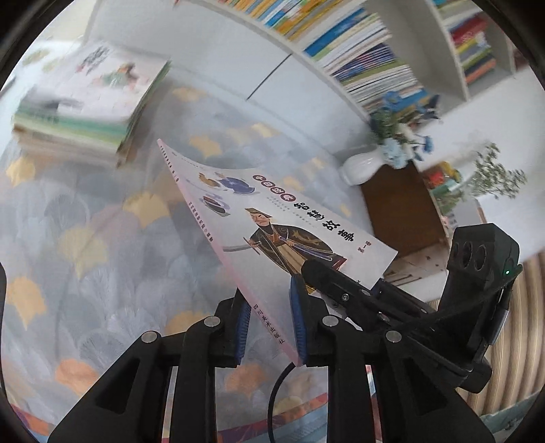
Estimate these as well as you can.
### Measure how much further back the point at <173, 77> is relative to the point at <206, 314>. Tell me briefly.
The point at <173, 77> is 0.116 m farther back.

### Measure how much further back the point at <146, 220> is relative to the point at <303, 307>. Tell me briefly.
The point at <146, 220> is 0.120 m farther back.

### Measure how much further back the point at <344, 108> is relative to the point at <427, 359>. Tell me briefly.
The point at <344, 108> is 0.445 m farther back.

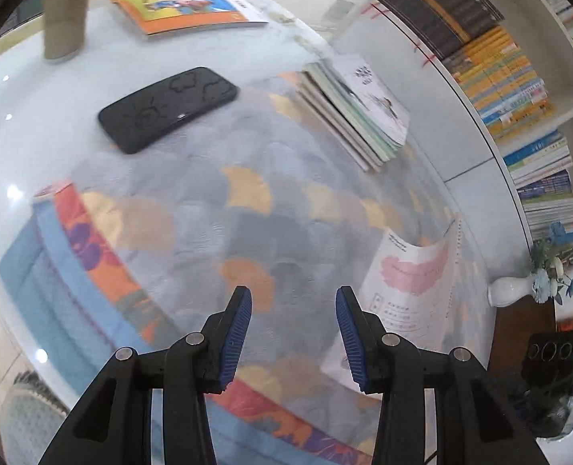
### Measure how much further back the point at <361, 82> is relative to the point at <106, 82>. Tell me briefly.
The point at <361, 82> is 0.123 m farther back.

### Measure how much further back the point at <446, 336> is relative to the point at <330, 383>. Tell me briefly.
The point at <446, 336> is 0.134 m farther back.

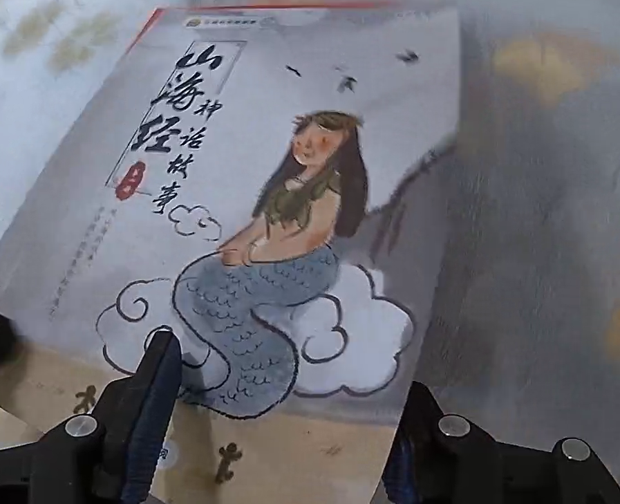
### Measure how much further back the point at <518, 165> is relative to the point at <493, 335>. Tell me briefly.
The point at <518, 165> is 0.026 m farther back.

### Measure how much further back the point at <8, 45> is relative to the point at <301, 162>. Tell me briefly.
The point at <8, 45> is 0.151 m farther back.

